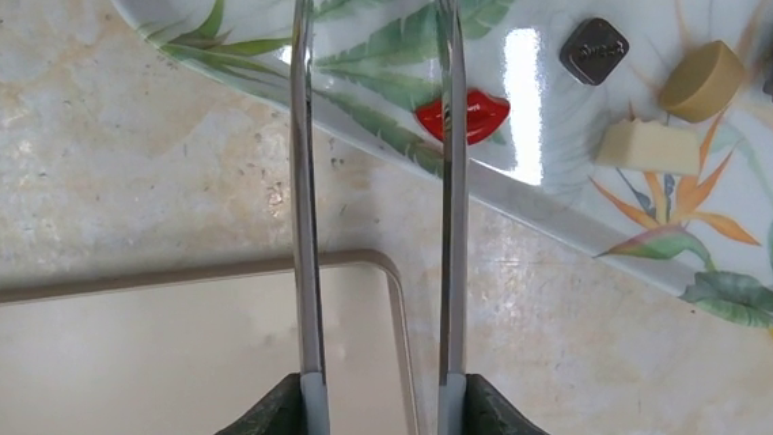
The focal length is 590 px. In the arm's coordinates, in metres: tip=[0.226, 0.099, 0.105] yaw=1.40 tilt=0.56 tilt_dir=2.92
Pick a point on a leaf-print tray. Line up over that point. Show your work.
Leaf-print tray: at (764, 238)
Spot straight below the gripper: (384, 285)
Offset right in the picture ≈ 0.152 m
Offset up in the picture ≈ 0.019 m
Picture right, in the arm's axes = (cos(yaw), sin(yaw)) = (cos(1.40), sin(1.40)) = (0.170, 0.985)
Picture up, in the arm's axes = (-sin(yaw), cos(yaw)) = (-0.985, 0.170)
Move = offset right · picture right + offset up · picture up = 0.152 · (0.170, 0.985) + 0.019 · (-0.985, 0.170) = (0.007, 0.153) m
Goal = tip + move = (0.226, 0.099) + (0.007, 0.153) = (0.233, 0.252) m
Distance to move = √(0.007² + 0.153²) = 0.153 m
Already lined up (within 0.02 m)? 0.153 ≥ 0.02, so no
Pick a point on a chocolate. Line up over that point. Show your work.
Chocolate: at (595, 48)
Spot straight below the gripper: (384, 285)
Offset right in the picture ≈ 0.072 m
Offset up in the picture ≈ 0.088 m
Picture right, in the arm's axes = (cos(yaw), sin(yaw)) = (cos(1.40), sin(1.40)) = (0.170, 0.985)
Picture up, in the arm's axes = (-sin(yaw), cos(yaw)) = (-0.985, 0.170)
Move = offset right · picture right + offset up · picture up = 0.072 · (0.170, 0.985) + 0.088 · (-0.985, 0.170) = (-0.074, 0.086) m
Goal = tip + move = (0.226, 0.099) + (-0.074, 0.086) = (0.152, 0.185) m
Distance to move = √((-0.074)² + 0.086²) = 0.113 m
Already lined up (within 0.02 m)? 0.113 ≥ 0.02, so no
